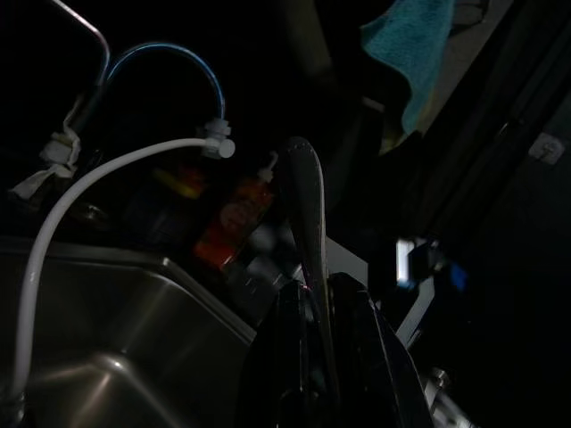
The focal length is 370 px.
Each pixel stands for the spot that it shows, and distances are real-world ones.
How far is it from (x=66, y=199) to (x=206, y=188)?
0.39 m

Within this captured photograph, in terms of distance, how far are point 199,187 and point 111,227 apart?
0.550 feet

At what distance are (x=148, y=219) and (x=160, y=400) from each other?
309 millimetres

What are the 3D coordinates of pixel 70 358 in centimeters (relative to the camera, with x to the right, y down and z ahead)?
(-33.7, 22.8, 55.1)

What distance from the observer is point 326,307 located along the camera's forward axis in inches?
3.51

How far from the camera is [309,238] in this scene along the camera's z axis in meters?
0.10

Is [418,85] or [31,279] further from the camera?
[418,85]

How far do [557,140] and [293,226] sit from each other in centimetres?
87.1

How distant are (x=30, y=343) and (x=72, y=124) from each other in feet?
0.88

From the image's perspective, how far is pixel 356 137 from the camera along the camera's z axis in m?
0.83

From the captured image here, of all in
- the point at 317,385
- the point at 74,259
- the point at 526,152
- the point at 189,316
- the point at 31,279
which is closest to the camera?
the point at 317,385

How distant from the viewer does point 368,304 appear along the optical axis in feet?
0.28

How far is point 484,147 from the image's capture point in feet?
2.67

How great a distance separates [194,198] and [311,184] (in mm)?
612

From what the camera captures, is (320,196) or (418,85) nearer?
(320,196)

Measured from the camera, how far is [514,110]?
800mm

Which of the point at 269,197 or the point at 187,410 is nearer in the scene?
the point at 187,410

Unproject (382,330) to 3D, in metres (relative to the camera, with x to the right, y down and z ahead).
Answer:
(0.020, 0.026, 0.078)

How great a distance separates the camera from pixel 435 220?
0.83 m

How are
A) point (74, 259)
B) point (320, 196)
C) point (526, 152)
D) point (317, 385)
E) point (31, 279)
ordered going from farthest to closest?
point (526, 152), point (74, 259), point (31, 279), point (320, 196), point (317, 385)

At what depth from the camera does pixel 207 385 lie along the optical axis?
1.969 ft

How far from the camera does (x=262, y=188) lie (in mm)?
755

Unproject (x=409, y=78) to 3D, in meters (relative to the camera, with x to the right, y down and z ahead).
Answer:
(0.189, -0.207, 0.567)
